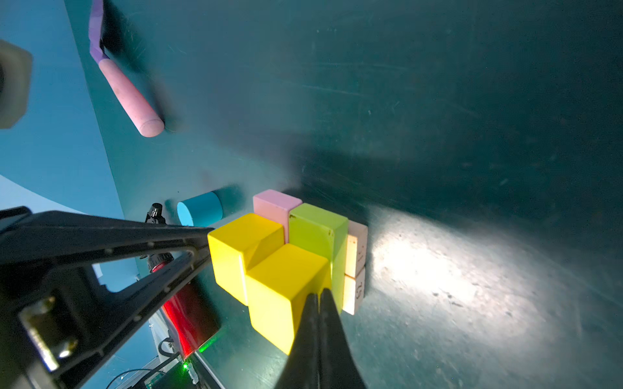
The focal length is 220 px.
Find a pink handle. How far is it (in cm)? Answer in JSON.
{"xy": [150, 126], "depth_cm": 24.2}
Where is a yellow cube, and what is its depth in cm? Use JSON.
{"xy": [293, 274], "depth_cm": 9.9}
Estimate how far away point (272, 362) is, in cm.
23.7
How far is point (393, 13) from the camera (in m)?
0.09
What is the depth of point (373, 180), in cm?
11.7
